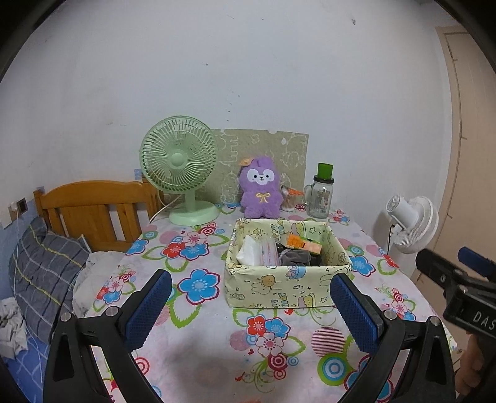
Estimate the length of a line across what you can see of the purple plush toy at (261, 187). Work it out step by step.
Physical size ≈ 12.4 cm
Edge pixels: (242, 189), (279, 186)
Apparent size = √((279 - 242)² + (189 - 186)²) = 37 px
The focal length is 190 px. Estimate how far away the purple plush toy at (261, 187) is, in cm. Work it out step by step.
Distance from the camera = focal length × physical size / apparent size = 190 × 12.4 / 37 = 63.7 cm
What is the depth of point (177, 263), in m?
0.40
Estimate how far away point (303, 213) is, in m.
0.67
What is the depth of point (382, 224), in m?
0.84
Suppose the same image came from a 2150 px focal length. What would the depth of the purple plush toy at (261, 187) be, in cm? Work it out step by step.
Distance from the camera = focal length × physical size / apparent size = 2150 × 12.4 / 37 = 720.5 cm
